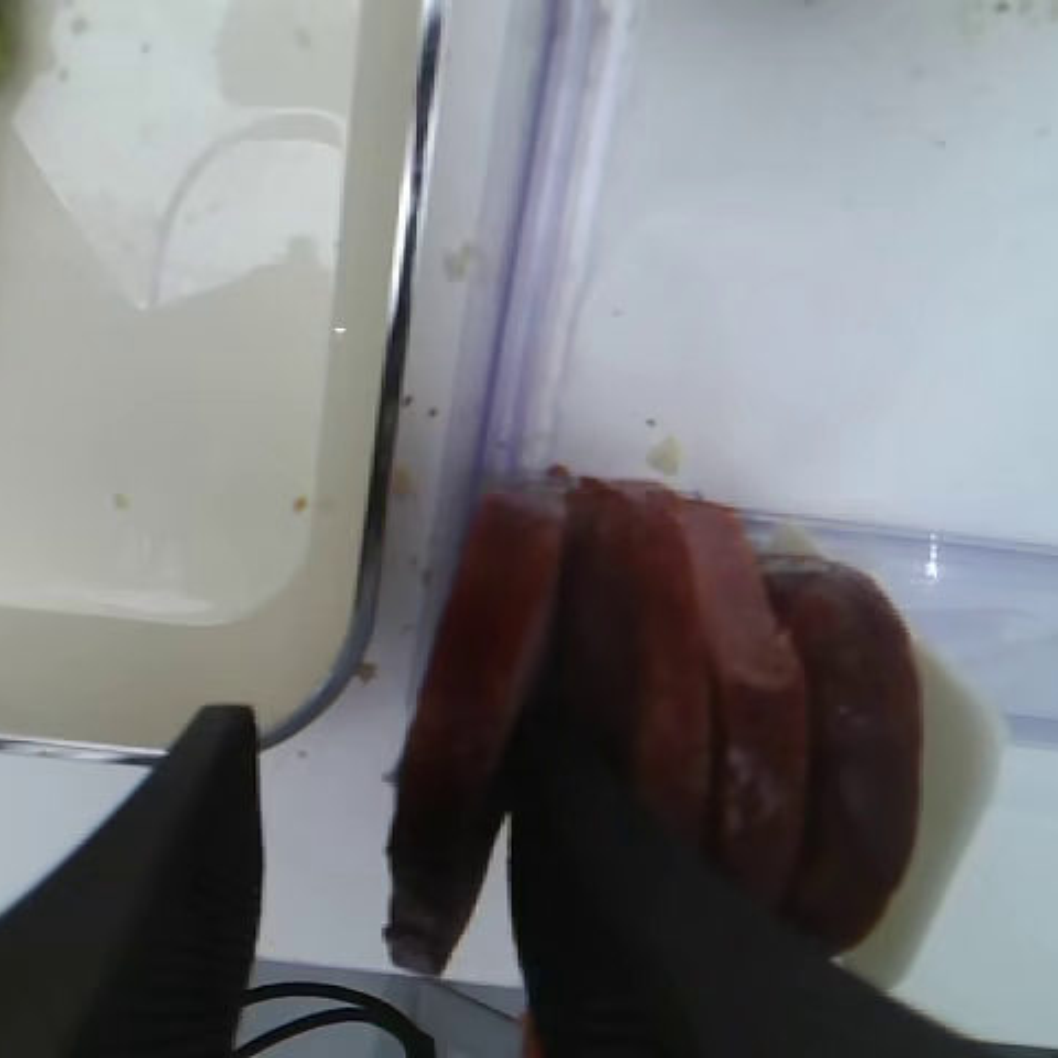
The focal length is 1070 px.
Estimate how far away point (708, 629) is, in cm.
11.5
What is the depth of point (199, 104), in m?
0.147
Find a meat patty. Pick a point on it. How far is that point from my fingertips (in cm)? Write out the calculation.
Where the fingertips would meet: at (386, 793), depth ≈ 11.9 cm
Meat patty: at (849, 633), depth ≈ 12.1 cm
Forward = object depth − fingertip depth = 12.1 − 11.9 = 0.2 cm
Right of the fingertips ≈ 5.2 cm
Down from the fingertips ≈ -1.8 cm
Straight-line distance = √(forward² + right² + down²) = √(0.2² + 5.2² + (-1.8)²) = 5.5 cm
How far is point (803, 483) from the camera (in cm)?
16.7
